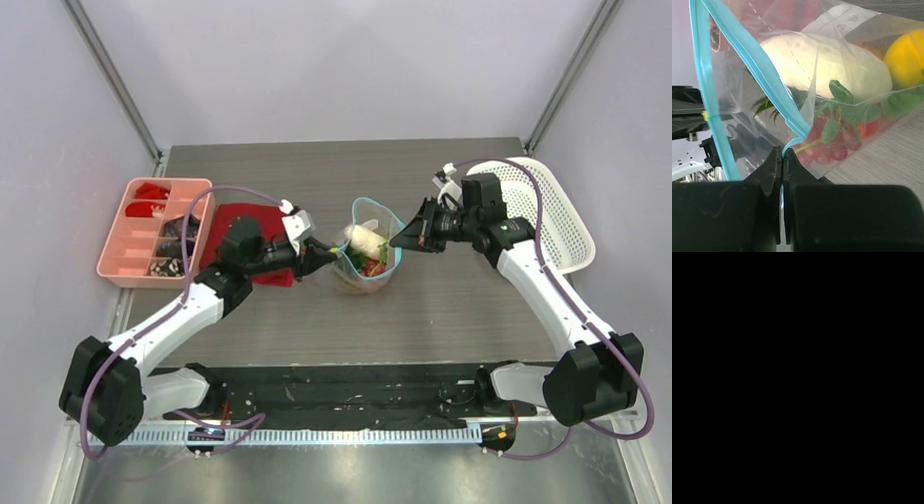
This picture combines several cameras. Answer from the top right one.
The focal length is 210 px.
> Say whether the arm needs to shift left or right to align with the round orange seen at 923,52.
right
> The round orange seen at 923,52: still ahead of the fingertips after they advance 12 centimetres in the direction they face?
No.
